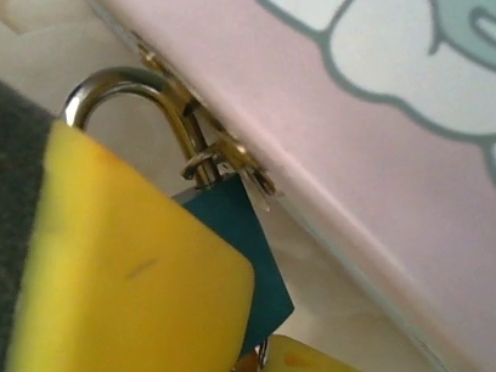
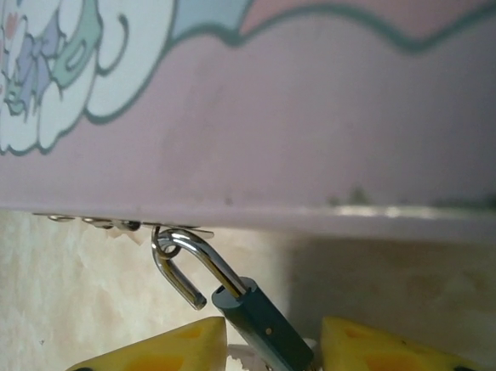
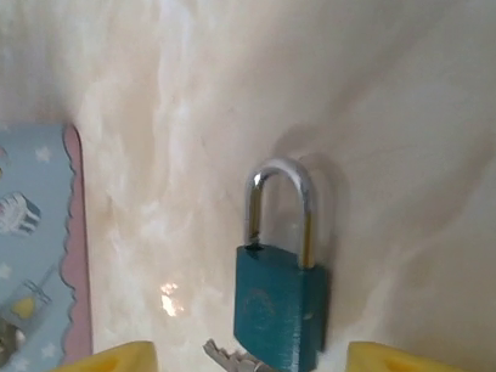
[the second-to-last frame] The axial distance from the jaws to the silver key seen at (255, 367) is 0.3 inches.
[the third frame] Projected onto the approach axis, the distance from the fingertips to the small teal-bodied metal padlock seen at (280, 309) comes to 0.7 inches.
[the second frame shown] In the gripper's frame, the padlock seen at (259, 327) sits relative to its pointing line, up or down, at 0.5 inches up.
